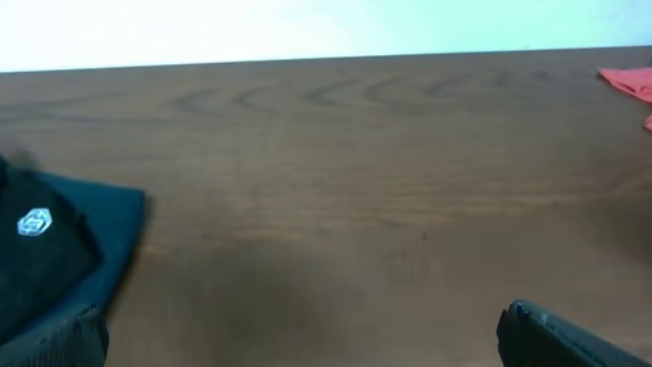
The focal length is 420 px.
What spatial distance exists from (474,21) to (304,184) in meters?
0.43

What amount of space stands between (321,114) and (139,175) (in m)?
0.27

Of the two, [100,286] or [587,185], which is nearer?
[100,286]

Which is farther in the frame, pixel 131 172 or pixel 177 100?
pixel 177 100

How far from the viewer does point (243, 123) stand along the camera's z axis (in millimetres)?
589

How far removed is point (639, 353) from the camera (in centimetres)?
44.0

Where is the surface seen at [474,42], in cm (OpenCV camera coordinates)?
(26.4, -25.1, 75.2)

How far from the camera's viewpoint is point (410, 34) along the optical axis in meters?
0.71

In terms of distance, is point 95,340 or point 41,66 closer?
point 95,340

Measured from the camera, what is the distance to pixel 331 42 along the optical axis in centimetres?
68.7

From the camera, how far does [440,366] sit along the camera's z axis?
0.41 meters

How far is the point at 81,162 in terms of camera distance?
1.680 feet

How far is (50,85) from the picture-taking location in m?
0.60

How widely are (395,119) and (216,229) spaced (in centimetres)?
31.6

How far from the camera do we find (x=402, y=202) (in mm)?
532

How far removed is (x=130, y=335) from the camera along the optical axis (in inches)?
15.29

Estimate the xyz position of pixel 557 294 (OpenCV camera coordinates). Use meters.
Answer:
(0.256, 0.123, 0.473)

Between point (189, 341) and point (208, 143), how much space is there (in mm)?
266

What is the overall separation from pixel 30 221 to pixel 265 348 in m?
0.23

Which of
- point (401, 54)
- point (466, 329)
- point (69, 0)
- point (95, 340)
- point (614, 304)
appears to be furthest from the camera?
point (401, 54)

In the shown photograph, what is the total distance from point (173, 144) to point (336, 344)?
331 mm

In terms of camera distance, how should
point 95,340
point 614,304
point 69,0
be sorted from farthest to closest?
1. point 69,0
2. point 614,304
3. point 95,340

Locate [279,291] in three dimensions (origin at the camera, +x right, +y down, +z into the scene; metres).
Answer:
(-0.049, 0.113, 0.435)
